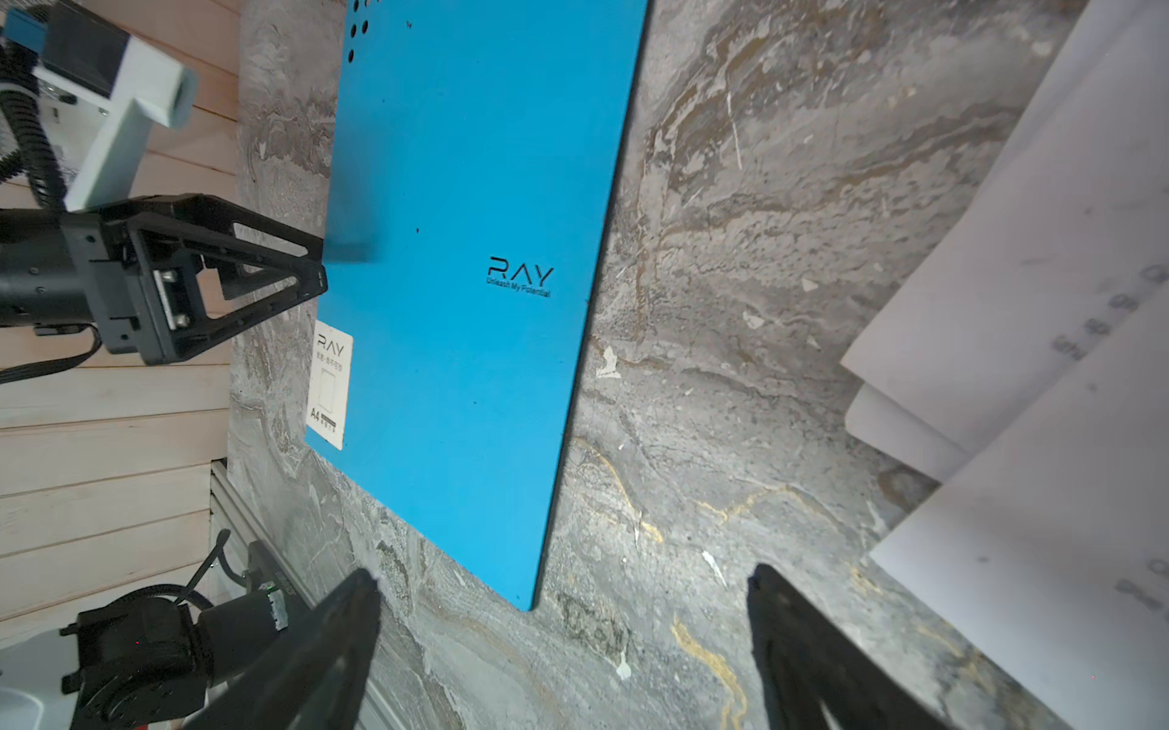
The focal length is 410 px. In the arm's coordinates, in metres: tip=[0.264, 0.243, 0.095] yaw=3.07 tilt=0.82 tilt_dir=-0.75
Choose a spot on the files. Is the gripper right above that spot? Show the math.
Files: at (1043, 317)
Spot straight below the gripper: (688, 500)
Gap right in the picture ≈ 0.089 m
Gap up in the picture ≈ 0.059 m
Picture right, in the arm's axes = (cos(yaw), sin(yaw)) = (cos(3.07), sin(3.07)) = (-0.997, 0.072)
Picture up, in the arm's axes = (-sin(yaw), cos(yaw)) = (-0.072, -0.997)
Move = gap right * picture right + gap up * picture up = 0.089 * (-0.997, 0.072) + 0.059 * (-0.072, -0.997) = (-0.093, -0.052) m
Goal = tip + move = (0.264, 0.243) + (-0.093, -0.052) = (0.171, 0.191) m
Distance to move = sqrt((-0.093)^2 + (-0.052)^2) = 0.107 m
Lined up (within 0.02 m)? 0.107 >= 0.02, so no
